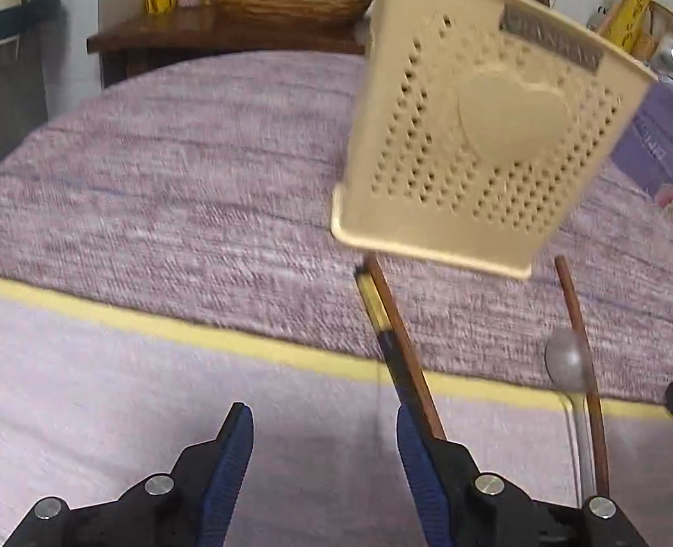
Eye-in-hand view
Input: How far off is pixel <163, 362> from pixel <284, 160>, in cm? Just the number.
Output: 17.7
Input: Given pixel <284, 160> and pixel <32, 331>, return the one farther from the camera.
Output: pixel <284, 160>
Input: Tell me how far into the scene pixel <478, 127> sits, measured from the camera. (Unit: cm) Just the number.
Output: 16.5
